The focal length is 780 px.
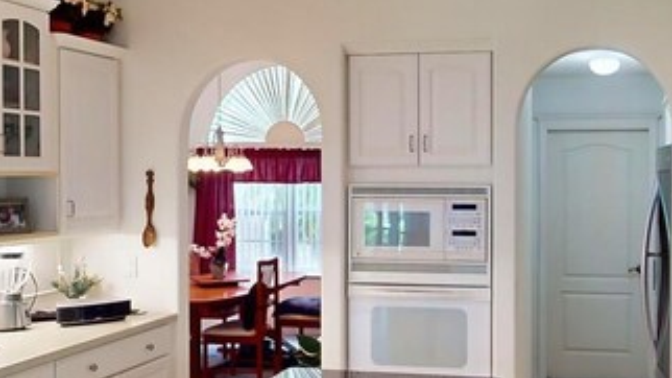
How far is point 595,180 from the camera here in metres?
5.98

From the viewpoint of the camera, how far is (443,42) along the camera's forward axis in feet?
12.5

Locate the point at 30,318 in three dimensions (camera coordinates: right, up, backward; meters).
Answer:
(-1.40, -0.61, -3.90)

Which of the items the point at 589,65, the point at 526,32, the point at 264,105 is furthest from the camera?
the point at 264,105

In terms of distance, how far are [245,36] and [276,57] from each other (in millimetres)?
208

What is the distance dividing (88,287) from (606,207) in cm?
383

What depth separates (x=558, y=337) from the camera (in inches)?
243

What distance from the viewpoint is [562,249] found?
6097 mm

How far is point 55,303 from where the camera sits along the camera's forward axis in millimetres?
4249

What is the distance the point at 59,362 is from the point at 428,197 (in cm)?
177

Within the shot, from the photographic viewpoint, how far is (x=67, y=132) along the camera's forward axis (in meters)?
3.99

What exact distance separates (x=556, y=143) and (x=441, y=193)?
8.58ft

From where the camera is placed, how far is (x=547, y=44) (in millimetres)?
3639

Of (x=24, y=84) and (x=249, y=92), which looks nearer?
(x=24, y=84)

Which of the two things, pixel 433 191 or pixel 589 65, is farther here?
pixel 589 65

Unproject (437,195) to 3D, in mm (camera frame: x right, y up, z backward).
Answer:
(504, -31, -3822)

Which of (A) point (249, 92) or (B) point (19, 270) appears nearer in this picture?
(B) point (19, 270)

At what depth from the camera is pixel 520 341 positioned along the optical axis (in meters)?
3.79

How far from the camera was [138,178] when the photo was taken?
14.2 ft

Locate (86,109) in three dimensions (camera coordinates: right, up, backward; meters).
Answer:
(-1.21, 0.39, -4.10)

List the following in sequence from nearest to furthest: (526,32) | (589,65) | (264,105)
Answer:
(526,32) < (589,65) < (264,105)

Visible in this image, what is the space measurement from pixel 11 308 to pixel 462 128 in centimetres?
221

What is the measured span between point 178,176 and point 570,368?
11.9 ft
